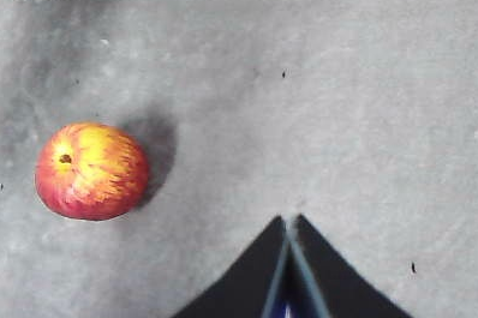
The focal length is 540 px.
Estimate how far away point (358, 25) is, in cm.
38.0
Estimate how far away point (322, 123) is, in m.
0.372
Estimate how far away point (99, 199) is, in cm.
38.2
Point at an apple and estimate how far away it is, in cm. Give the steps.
Position in the image: (91, 177)
Opposite edges: (38, 163), (147, 181)
Size in the image = sqrt((147 - 38)^2 + (181 - 163)^2) = 110 px
Real size ≈ 7.8 cm
Distance from the camera = focal length * real size / size in the image = 540 * 7.8 / 110 = 38.3 cm
